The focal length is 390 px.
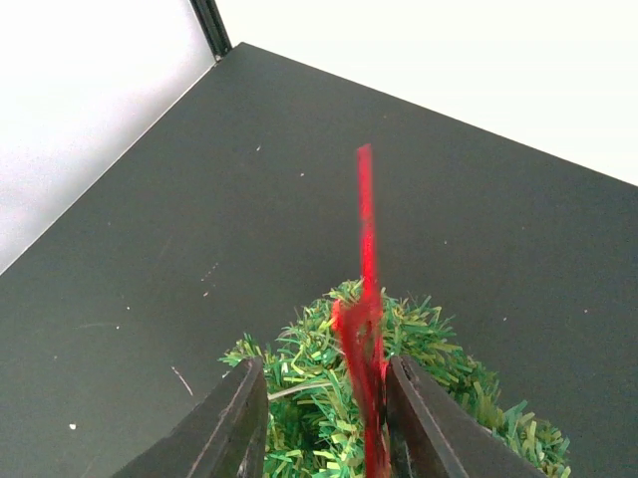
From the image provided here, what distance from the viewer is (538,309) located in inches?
16.21

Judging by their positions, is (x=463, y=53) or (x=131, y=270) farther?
(x=131, y=270)

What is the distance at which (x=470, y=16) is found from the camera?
420mm

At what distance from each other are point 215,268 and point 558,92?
44.8 cm

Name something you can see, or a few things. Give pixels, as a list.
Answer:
- red ribbon ornament (365, 329)
- foliage (309, 398)

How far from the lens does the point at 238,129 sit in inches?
23.55

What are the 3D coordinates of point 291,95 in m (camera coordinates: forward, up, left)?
(0.614, 0.229, 0.037)

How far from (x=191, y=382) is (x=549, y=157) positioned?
51.3cm

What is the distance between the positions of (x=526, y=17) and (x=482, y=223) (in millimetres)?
219

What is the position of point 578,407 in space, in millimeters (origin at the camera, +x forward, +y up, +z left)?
(366, -159, -250)

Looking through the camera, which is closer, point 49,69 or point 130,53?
point 49,69

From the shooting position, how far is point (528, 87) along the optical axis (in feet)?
1.455

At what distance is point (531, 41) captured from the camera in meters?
0.402

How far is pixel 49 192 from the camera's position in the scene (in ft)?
2.003

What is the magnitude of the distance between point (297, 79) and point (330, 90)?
0.206 ft

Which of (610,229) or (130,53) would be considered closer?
(610,229)

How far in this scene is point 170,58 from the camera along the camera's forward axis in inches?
26.60

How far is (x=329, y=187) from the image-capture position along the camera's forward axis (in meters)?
0.523
